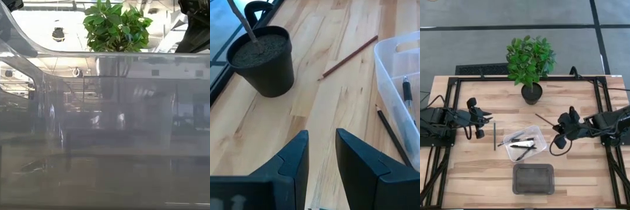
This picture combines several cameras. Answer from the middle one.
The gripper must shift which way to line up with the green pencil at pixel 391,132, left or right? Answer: Right!
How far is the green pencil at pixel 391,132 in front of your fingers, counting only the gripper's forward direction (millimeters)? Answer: Around 163 mm forward.
